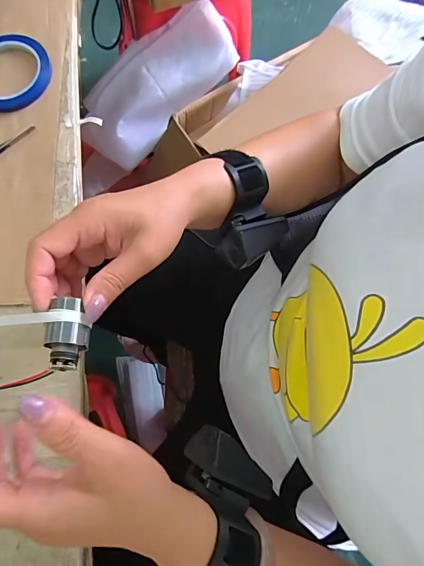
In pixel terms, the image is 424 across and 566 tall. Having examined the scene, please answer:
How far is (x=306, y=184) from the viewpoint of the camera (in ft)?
1.185

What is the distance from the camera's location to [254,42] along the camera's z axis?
4.477 feet

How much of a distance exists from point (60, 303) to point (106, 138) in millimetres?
829

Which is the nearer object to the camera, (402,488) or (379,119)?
(402,488)

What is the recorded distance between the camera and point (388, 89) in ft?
1.002

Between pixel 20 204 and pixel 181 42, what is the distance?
2.220 ft

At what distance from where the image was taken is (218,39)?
2.856ft

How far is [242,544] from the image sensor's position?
0.754 ft

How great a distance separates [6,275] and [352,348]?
317 mm

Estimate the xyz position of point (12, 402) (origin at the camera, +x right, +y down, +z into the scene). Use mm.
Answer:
(-190, 112, 317)

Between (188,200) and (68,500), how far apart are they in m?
0.202

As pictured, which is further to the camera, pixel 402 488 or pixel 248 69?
pixel 248 69

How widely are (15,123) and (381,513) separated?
47.0cm

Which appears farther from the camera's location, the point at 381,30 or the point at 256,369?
the point at 381,30

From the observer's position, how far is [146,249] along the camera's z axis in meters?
0.240

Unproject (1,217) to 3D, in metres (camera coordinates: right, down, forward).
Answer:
(-0.229, -0.071, 0.361)

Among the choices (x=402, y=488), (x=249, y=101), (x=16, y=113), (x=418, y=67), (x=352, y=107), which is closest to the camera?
(x=402, y=488)

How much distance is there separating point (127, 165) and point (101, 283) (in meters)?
0.838

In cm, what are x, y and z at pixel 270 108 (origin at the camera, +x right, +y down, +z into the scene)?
(11.6, -39.0, 85.9)

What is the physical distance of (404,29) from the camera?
0.871 meters

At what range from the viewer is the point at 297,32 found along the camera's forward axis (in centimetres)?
142.0

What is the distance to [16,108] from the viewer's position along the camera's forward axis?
15.54 inches

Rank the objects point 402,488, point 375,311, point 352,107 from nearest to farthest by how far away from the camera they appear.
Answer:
point 402,488
point 375,311
point 352,107
